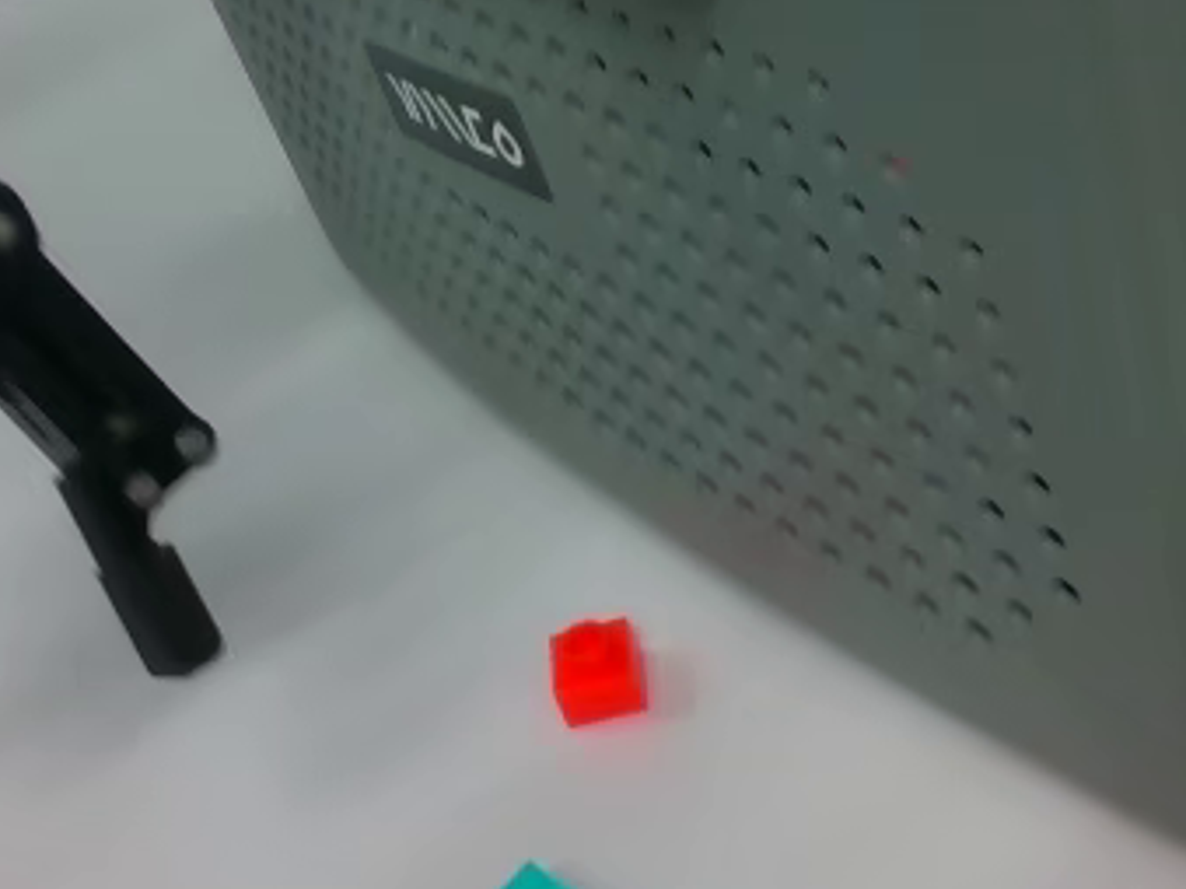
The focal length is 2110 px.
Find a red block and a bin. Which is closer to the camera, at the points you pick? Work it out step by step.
Red block: pixel (603, 670), depth ≈ 38.9 cm
Bin: pixel (921, 197), depth ≈ 26.8 cm
Comparison: 26.8 < 38.9
Answer: bin
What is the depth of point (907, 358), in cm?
29.4
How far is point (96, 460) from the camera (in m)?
0.348
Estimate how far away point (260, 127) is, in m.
0.623
